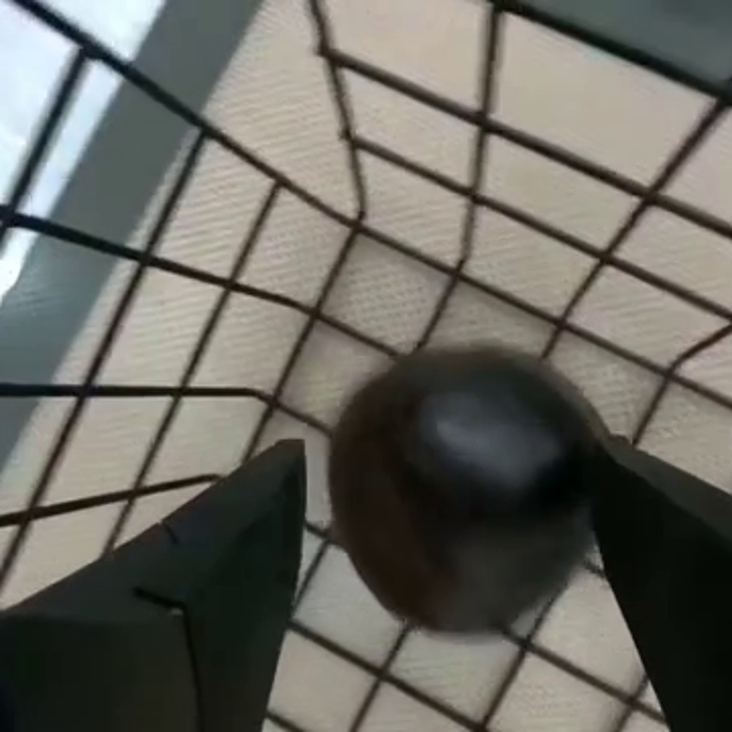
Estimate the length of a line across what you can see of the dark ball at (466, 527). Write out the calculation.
Physical span: about 5.2 cm
Edges: (466, 346), (466, 631)
Apparent span = 631 - 346 = 285 px
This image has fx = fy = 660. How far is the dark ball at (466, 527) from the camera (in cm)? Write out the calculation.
Depth = focal length * physical span / apparent span = 660 * 5.2 / 285 = 12.0 cm
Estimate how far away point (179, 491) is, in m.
0.179
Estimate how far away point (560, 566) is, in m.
0.119
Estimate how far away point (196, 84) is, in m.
0.179
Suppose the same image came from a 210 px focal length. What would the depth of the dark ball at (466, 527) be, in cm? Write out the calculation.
Depth = focal length * physical span / apparent span = 210 * 5.2 / 285 = 3.8 cm
